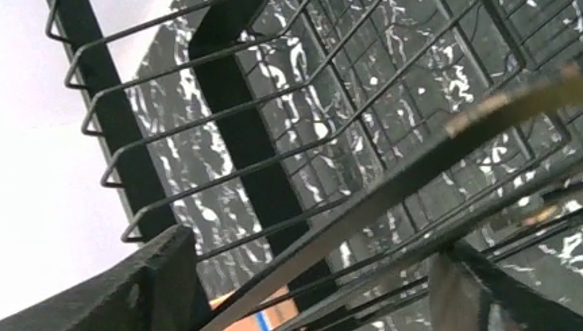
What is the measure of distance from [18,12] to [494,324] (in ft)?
2.229

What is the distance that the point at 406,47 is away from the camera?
1.391 feet

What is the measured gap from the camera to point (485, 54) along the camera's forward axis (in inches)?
14.64

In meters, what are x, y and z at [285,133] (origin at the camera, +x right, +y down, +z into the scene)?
(-0.004, -0.030, 0.543)

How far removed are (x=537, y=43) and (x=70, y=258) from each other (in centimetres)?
69.2

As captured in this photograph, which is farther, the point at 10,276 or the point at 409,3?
the point at 10,276

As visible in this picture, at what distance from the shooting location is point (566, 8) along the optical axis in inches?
12.78

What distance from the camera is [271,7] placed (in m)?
0.529

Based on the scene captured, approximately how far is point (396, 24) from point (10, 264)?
2.020 ft

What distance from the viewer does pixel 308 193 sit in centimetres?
55.0

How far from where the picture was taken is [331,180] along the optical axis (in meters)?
0.518

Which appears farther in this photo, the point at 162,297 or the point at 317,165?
the point at 317,165

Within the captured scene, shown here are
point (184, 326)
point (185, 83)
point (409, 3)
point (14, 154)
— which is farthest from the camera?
point (14, 154)

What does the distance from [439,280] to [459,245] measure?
11 millimetres

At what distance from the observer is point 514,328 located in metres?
0.080

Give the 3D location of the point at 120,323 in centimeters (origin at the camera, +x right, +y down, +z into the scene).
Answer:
(-2.8, 2.6, 9.9)

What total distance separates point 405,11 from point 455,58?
56 mm

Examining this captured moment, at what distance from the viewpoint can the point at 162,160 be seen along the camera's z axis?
2.591ft

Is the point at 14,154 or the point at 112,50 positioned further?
the point at 14,154

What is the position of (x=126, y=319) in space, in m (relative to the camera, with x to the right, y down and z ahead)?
(-0.028, 0.026, 0.101)

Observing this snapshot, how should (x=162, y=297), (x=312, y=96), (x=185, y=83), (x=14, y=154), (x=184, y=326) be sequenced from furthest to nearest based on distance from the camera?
(x=14, y=154) > (x=185, y=83) > (x=312, y=96) > (x=184, y=326) > (x=162, y=297)

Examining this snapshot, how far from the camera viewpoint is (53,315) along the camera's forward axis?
9.2 cm
